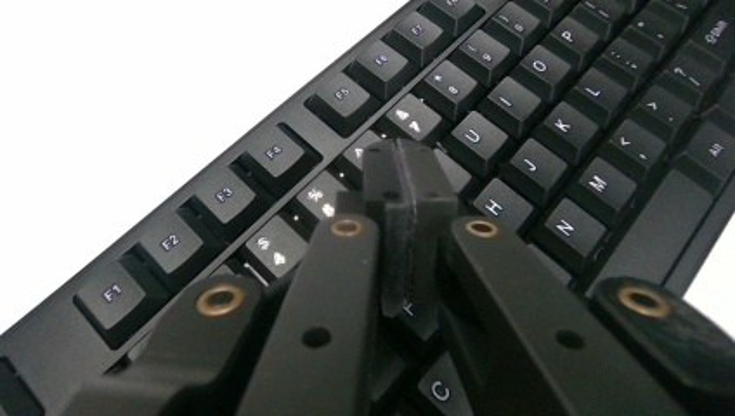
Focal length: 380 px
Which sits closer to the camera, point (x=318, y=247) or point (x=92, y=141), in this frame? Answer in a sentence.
Depth-wise, of point (x=318, y=247) and point (x=92, y=141), the nearer is point (x=318, y=247).
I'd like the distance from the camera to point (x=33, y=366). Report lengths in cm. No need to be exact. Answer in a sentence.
Seen from the camera, point (x=33, y=366) lies at a depth of 9 cm.
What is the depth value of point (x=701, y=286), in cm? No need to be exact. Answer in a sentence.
The range from the camera to point (x=701, y=286) is 12 cm.
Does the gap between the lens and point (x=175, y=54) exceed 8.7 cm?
Yes
